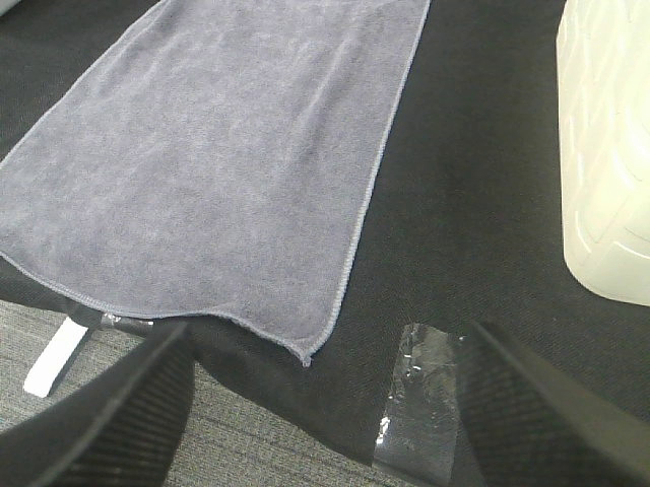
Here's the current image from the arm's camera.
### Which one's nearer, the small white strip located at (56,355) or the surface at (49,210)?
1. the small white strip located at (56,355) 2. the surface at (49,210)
2.

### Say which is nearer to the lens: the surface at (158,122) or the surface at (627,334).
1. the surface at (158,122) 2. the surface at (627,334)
2.

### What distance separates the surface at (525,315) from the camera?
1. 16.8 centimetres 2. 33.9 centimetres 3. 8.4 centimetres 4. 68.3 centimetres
2.

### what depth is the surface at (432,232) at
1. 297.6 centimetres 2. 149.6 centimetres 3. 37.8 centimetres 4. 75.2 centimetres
3.

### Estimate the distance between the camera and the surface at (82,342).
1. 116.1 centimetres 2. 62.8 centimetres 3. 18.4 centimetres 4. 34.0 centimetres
1.

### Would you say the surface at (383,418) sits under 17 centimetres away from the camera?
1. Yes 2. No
2.

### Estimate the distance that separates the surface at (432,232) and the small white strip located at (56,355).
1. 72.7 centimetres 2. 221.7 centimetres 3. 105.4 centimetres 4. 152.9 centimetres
3.

